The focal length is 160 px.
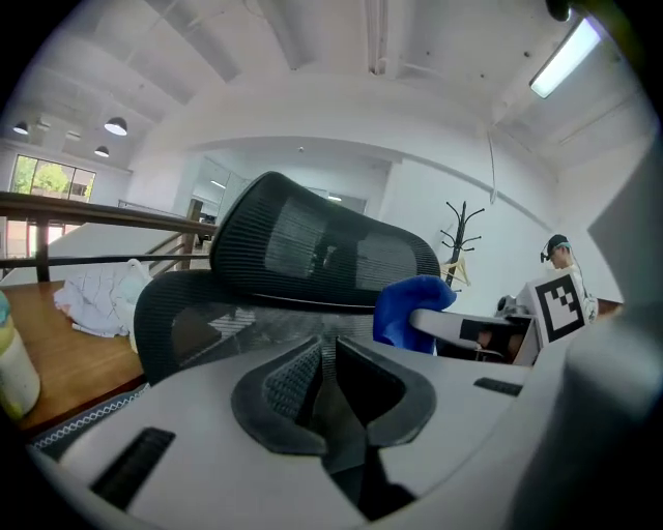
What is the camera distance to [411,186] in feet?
4.166

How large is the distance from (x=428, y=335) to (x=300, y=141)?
78.60 inches

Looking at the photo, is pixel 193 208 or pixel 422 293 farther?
pixel 193 208

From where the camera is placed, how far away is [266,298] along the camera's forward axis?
0.176 metres

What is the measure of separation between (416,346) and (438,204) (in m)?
1.533

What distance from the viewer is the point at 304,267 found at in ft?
0.636

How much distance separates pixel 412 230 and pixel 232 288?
144.5 cm

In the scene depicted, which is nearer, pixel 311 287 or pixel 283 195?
pixel 283 195

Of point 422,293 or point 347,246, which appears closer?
point 422,293

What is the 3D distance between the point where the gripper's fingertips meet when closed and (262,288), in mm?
99

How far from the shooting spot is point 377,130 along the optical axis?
1.255 metres

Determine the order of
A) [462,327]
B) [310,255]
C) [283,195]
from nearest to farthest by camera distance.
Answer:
[462,327]
[283,195]
[310,255]

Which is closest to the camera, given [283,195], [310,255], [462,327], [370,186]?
[462,327]

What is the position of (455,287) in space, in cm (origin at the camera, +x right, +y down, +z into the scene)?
(100.7, 20.0, 105.7)

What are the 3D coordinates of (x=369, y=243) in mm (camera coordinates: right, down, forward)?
(67, -32, 261)

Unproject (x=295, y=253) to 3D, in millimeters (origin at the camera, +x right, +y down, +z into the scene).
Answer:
(-41, -11, 184)

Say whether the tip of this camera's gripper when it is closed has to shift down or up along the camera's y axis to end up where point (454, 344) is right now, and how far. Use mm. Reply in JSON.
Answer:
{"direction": "down", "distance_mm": 27}

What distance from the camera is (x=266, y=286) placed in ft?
0.536

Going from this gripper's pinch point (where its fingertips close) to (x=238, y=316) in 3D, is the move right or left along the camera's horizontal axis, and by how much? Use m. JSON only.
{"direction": "left", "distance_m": 0.117}

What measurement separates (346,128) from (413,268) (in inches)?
67.81

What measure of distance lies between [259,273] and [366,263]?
0.543 feet

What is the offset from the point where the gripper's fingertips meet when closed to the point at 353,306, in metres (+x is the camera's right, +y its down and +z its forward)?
(0.029, 0.018, 0.132)

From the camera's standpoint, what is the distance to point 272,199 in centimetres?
15.0

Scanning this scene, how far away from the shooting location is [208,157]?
8.224 ft

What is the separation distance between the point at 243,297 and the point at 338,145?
1.793 m

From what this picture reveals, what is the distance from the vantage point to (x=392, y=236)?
0.284 m

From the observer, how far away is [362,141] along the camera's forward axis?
128.7cm
